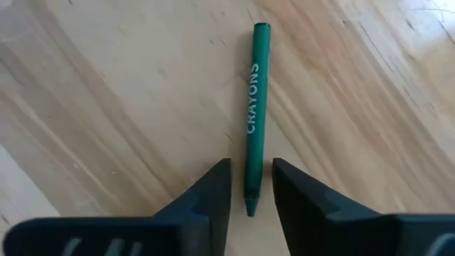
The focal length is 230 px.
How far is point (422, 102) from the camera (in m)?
0.109
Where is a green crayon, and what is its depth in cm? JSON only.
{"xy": [254, 85], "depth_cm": 9.8}
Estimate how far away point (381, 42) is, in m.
0.106
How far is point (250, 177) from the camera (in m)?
0.098
